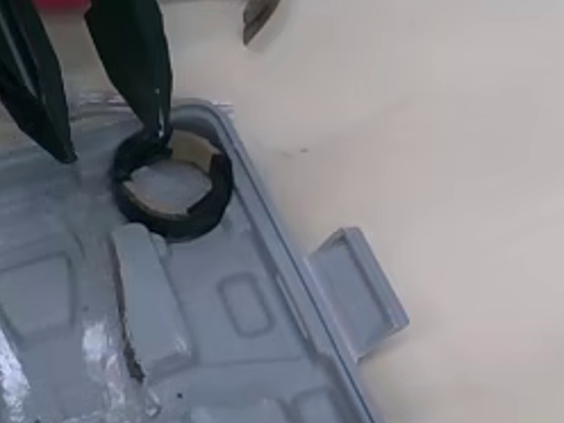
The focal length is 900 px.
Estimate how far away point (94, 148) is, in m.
0.328
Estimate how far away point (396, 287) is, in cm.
31.8
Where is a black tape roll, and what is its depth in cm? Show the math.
Pixel: (187, 148)
Opposite edges: (112, 185), (233, 185)
Apparent span = 233 - 112 = 121 px
Physical span ≈ 4.2 cm
Depth = focal length × physical span / apparent span = 900 × 4.2 / 121 = 31.2 cm
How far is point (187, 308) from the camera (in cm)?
30.1
